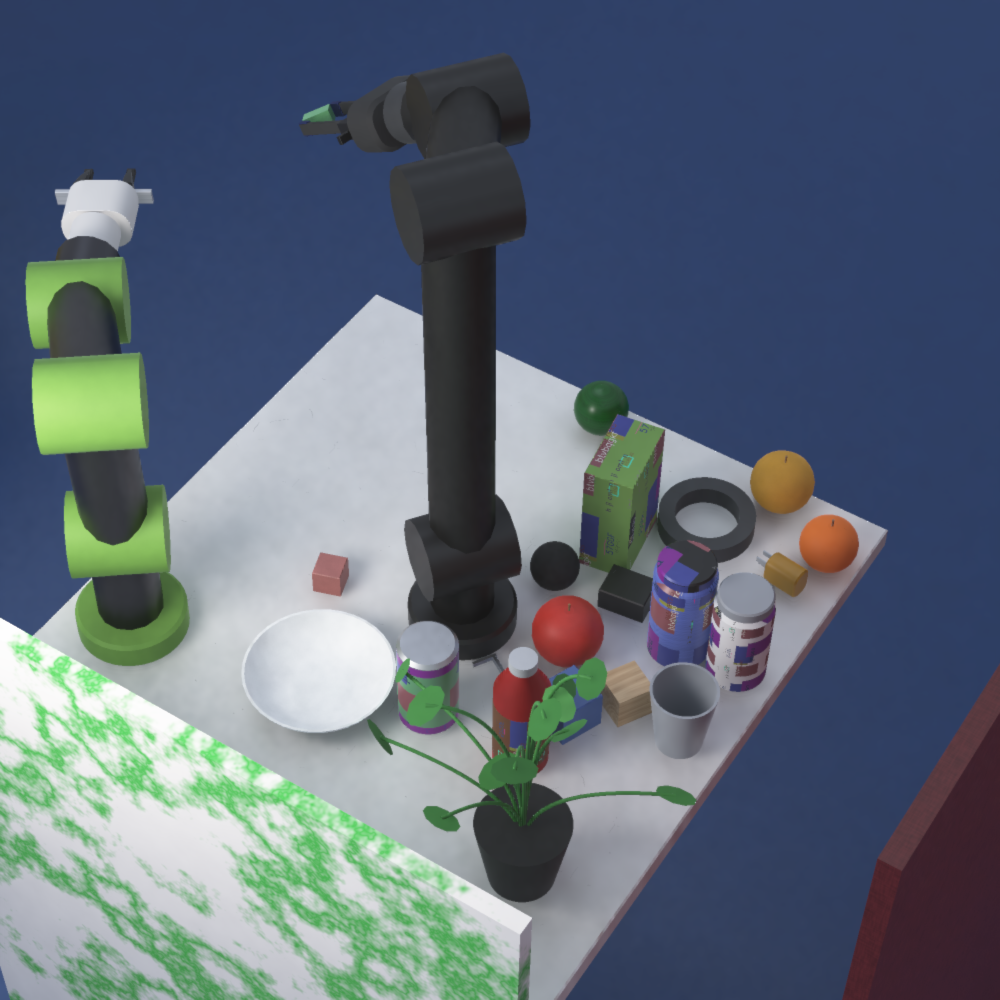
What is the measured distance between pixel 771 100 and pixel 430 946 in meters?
2.623

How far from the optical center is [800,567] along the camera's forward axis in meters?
2.550

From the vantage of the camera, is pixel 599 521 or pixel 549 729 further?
pixel 599 521

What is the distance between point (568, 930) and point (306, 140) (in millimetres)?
2313

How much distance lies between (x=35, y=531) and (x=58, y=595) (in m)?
0.142

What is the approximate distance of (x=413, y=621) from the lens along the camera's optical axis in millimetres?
2497

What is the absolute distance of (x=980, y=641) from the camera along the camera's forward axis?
3470 mm

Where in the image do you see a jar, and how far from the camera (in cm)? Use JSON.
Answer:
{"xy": [682, 603], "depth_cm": 240.3}

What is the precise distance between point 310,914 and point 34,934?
60.8 cm

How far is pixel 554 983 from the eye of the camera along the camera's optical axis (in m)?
2.233

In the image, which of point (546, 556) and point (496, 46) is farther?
point (496, 46)

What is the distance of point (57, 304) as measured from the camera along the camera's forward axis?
2.391 metres

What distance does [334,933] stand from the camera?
2.188 metres

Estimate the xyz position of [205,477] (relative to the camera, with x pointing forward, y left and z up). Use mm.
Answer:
(2679, 350, 27)

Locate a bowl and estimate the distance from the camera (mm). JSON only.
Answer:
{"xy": [318, 670], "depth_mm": 2484}

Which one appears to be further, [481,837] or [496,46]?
[496,46]

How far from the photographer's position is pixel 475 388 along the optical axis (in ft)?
7.312

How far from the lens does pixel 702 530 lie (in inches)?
103.65

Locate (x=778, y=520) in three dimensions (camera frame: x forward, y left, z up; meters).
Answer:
(2.645, -0.327, -0.024)
